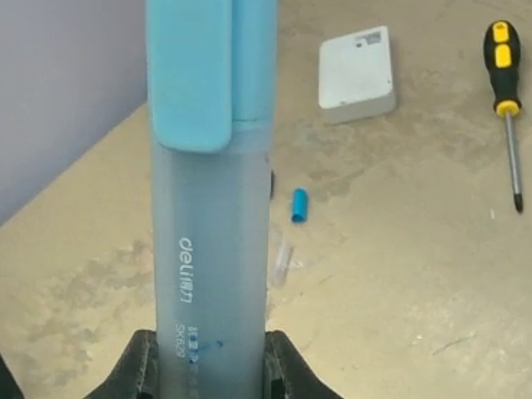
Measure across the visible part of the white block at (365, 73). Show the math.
True span ≈ 6.8 cm
Opposite edges: (319, 79), (391, 71)
Span in pixels = √((391 - 319)² + (79 - 71)²) = 72 px
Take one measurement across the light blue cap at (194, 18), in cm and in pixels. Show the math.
True span ≈ 2.1 cm
Opposite edges: (146, 18), (276, 18)
Span in pixels = 276 - 146 = 130 px
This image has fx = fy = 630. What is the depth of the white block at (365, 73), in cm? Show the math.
Depth = focal length · true span / span in pixels = 630 · 6.8 / 72 = 59.5 cm
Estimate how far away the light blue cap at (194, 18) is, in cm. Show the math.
Depth = focal length · true span / span in pixels = 630 · 2.1 / 130 = 10.2 cm
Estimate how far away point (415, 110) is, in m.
0.57
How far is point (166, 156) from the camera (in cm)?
11.1
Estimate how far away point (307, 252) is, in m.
0.53
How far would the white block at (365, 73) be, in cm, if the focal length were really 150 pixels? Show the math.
Depth = focal length · true span / span in pixels = 150 · 6.8 / 72 = 14.2 cm
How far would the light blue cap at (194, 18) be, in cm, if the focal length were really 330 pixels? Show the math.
Depth = focal length · true span / span in pixels = 330 · 2.1 / 130 = 5.3 cm
